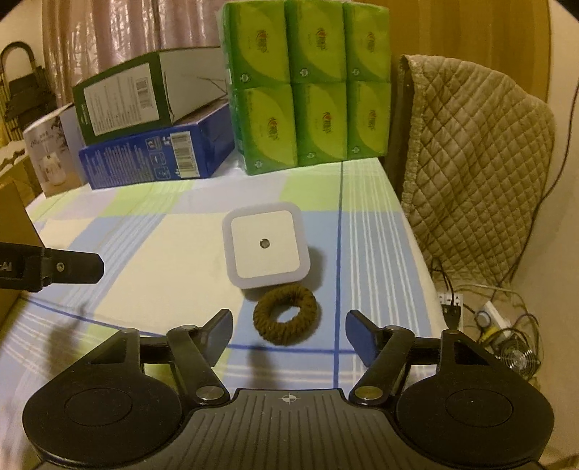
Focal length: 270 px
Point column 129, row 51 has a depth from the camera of 100.9 centimeters.
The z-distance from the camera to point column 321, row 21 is 27.0 centimeters.
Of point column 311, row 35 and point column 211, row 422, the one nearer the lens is point column 211, row 422.
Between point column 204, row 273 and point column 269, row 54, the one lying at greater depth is point column 269, row 54.
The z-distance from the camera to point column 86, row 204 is 39.1 centimeters.
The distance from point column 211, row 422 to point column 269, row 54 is 38.6 centimeters.
